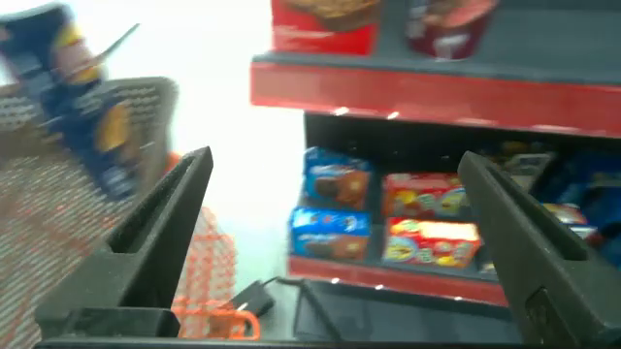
If an object at the centre and the orange box located at <423, 241> were listed from right to left, would the orange box located at <423, 241> be listed before or after the centre object?
before

If you pull the orange box located at <423, 241> toward the centre of the photo, on which side of it are you, left or right?
left

